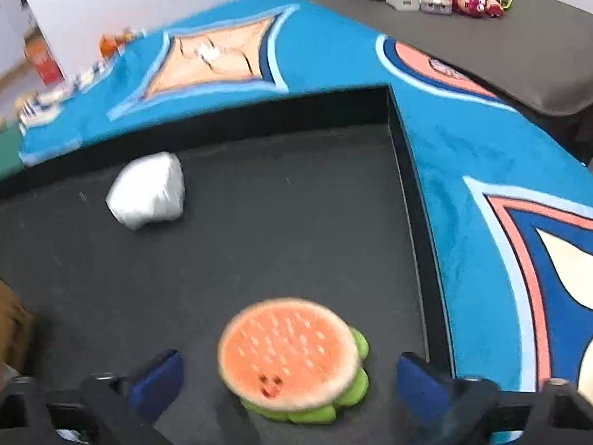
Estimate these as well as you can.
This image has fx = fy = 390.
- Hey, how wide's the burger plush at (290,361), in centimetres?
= 5.8
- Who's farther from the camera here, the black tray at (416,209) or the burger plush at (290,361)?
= black tray
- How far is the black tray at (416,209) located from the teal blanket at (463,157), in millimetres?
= 72
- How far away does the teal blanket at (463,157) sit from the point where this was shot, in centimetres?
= 21.5
